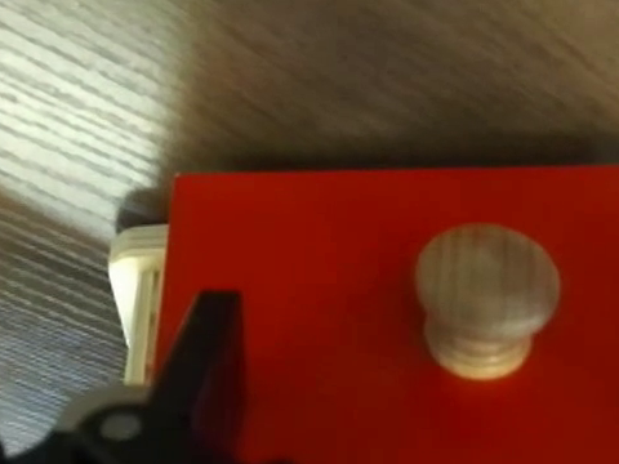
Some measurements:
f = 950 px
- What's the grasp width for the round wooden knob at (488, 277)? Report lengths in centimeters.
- approximately 2cm
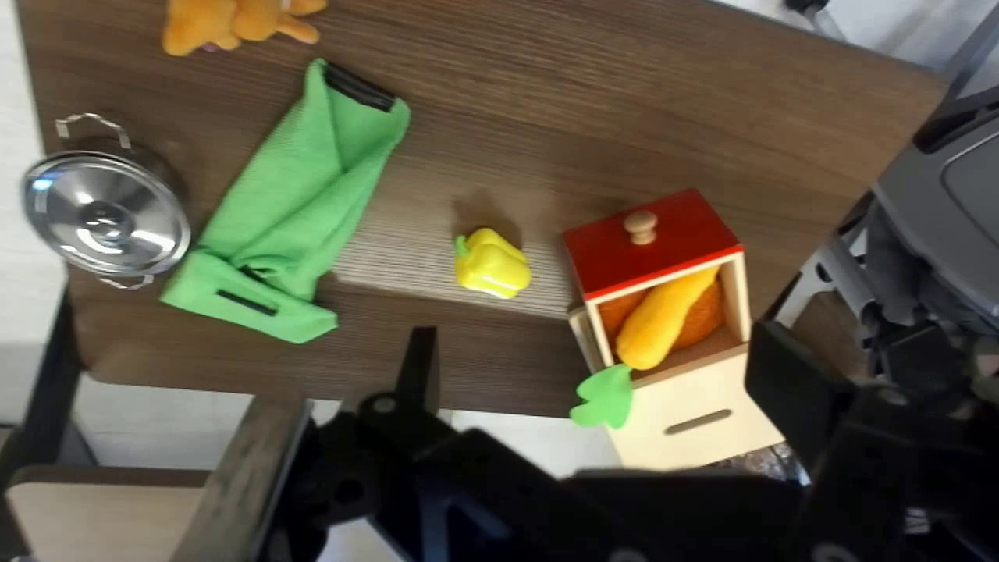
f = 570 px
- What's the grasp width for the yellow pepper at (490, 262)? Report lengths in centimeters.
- approximately 6cm
